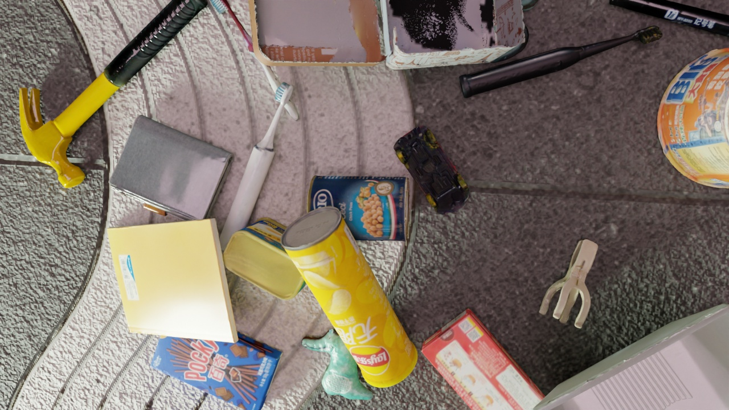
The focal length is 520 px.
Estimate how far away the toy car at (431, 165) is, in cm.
60.3
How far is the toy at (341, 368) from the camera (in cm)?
65.4
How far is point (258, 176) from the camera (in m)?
0.618
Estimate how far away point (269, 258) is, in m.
0.590
